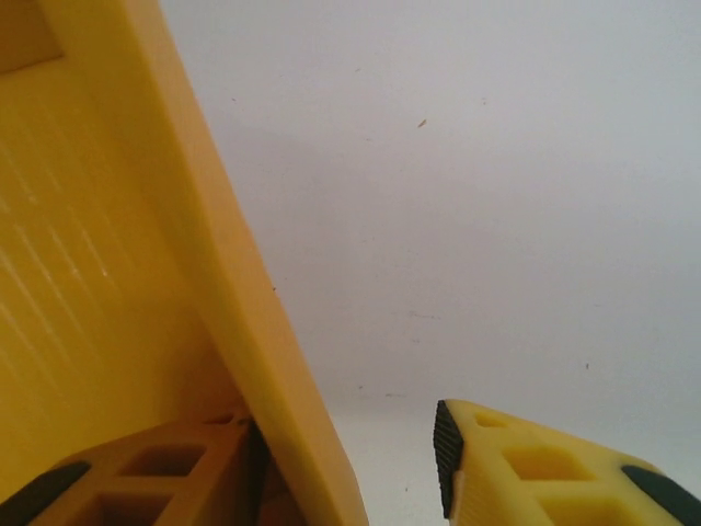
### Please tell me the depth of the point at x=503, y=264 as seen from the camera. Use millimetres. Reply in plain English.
Looking through the camera, the point at x=503, y=264 is about 187mm away.

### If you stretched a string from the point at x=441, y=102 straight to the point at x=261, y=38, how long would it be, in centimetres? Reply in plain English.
The Euclidean distance from the point at x=441, y=102 to the point at x=261, y=38 measures 8.5cm.

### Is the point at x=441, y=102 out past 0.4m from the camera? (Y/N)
N.

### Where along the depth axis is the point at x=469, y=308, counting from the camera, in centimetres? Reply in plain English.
The point at x=469, y=308 lies at roughly 17.8cm from the camera.

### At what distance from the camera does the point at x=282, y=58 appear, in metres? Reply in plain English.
The camera is separated from the point at x=282, y=58 by 0.182m.

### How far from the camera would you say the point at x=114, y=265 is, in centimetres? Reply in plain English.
The point at x=114, y=265 has a depth from the camera of 12.6cm.

